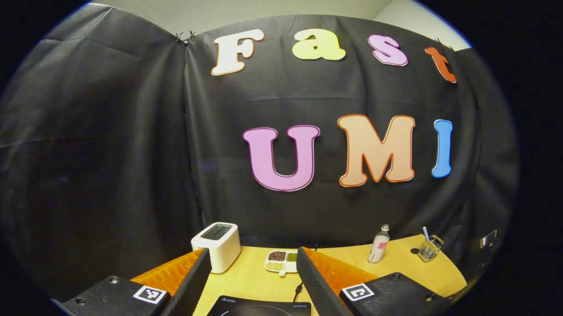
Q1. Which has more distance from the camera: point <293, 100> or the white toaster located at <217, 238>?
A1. Point <293, 100>.

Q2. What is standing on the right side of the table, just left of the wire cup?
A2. It's a bottle with a pinkish label.

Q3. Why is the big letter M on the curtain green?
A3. The letter M isn't green; it's a pale orange.

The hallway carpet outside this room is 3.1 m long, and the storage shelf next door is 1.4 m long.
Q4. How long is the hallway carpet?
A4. 3.1 m

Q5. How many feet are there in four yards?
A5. There are 12 feet in four yards.

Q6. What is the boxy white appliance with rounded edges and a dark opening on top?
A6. It looks like a toaster.

